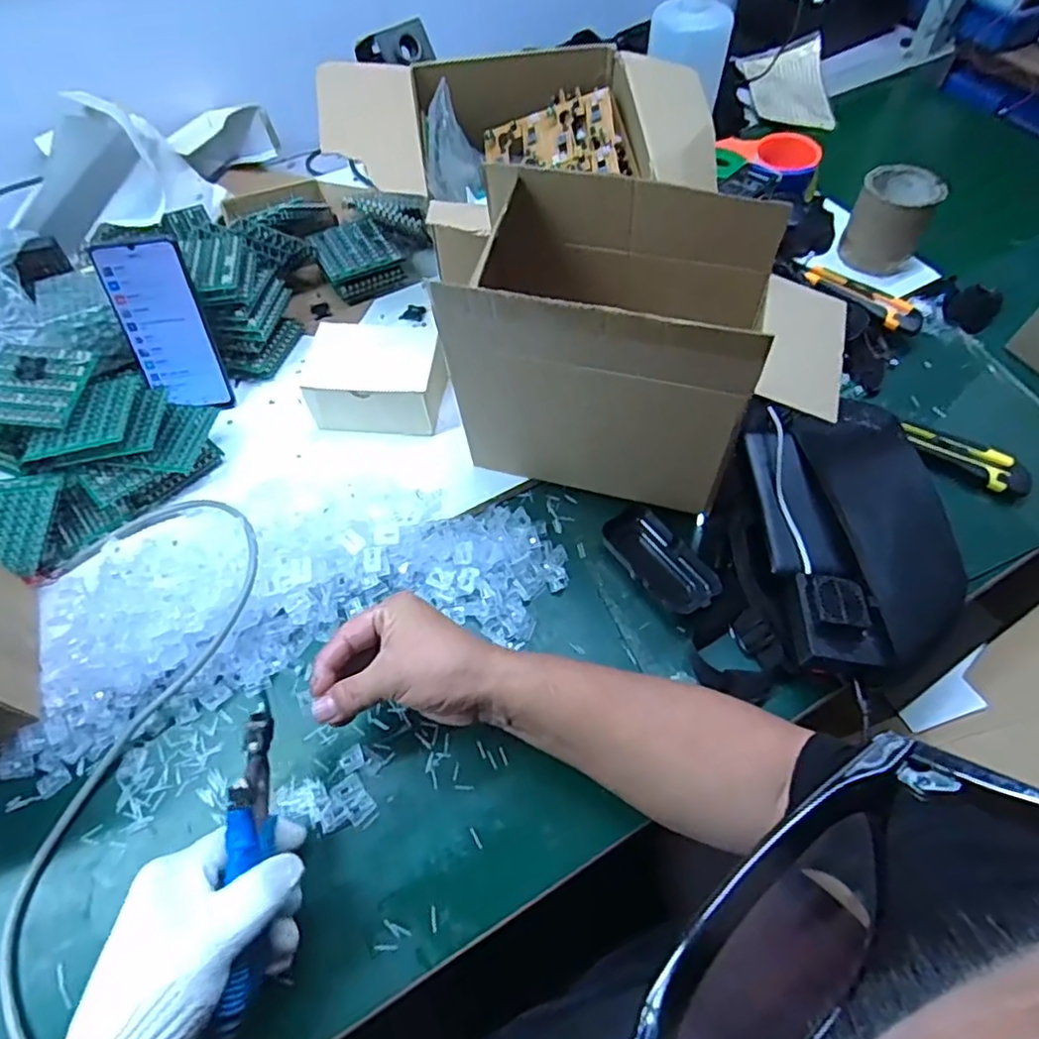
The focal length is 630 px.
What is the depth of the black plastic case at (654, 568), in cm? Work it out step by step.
Opposite edges: (614, 517), (704, 609)
True span across the line of sight: about 11.3 cm
Span in the image = sqrt((704 - 614)^2 + (609 - 517)^2) = 129 px
Depth = focal length * true span / span in the image = 630 * 11.3 / 129 = 55.2 cm
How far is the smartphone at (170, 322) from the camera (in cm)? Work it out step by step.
Opposite edges: (129, 241), (195, 406)
True span across the line of sight: about 16.9 cm
Span in the image = sqrt((195 - 129)^2 + (406 - 241)^2) = 178 px
Depth = focal length * true span / span in the image = 630 * 16.9 / 178 = 59.8 cm
